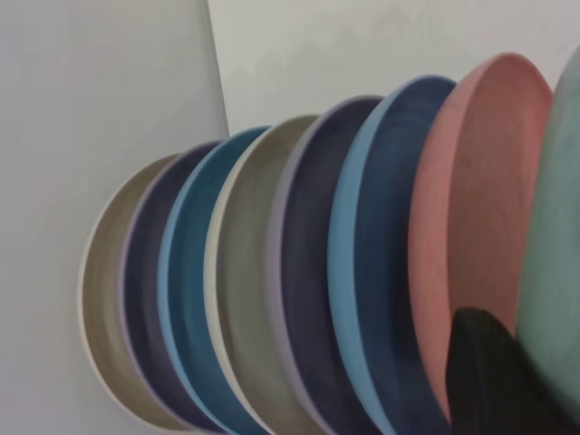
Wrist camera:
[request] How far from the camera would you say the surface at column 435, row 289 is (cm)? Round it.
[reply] 19
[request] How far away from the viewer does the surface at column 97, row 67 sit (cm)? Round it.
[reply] 44
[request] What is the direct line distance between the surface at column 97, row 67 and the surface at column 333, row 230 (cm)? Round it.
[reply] 31
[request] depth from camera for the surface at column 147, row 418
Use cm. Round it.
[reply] 33
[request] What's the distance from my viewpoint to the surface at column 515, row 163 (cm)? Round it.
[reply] 29
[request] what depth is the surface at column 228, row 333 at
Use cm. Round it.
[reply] 26
